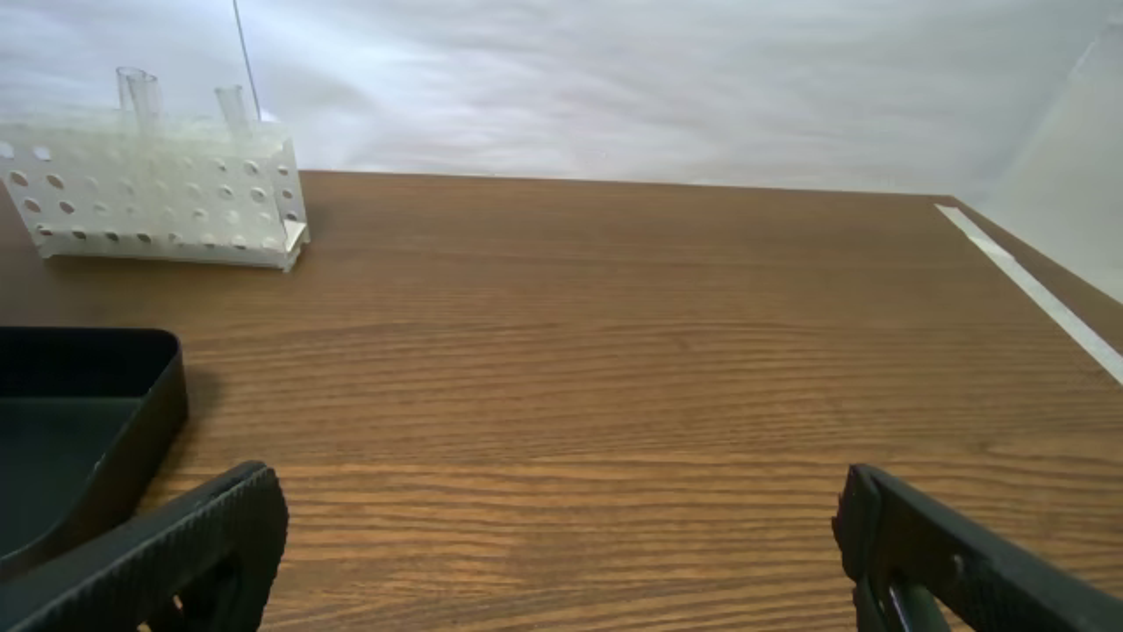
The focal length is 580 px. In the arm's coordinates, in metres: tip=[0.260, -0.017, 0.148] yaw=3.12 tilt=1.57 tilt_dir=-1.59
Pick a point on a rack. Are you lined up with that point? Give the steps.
Rack: at (158, 202)
Spot straight below the gripper: below the picture
Gap right in the picture ≈ -0.294 m
Gap up in the picture ≈ 0.291 m
Picture right, in the arm's axes = (cos(yaw), sin(yaw)) = (cos(3.12), sin(3.12)) = (-1.000, 0.022)
Picture up, in the arm's axes = (-sin(yaw), cos(yaw)) = (-0.022, -1.000)
Move = gap right × picture right + gap up × picture up = -0.294 × (-1.000, 0.022) + 0.291 × (-0.022, -1.000) = (0.288, -0.297) m
New position = tip + move = (0.260, -0.017) + (0.288, -0.297) = (0.548, -0.314) m
Distance to move = √(0.288² + (-0.297)²) = 0.414 m
Lined up (within 0.02 m)? 0.414 ≥ 0.02, so no
